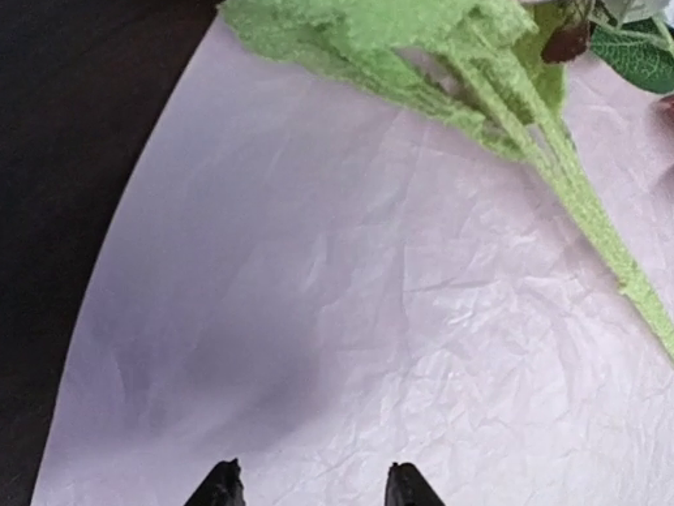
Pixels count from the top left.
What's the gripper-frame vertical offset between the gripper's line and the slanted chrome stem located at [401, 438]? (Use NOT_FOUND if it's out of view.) NOT_FOUND
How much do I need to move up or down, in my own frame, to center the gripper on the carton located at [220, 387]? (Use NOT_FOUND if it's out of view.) NOT_FOUND
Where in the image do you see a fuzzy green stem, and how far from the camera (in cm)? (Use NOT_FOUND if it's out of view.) [559, 180], 10.5 centimetres
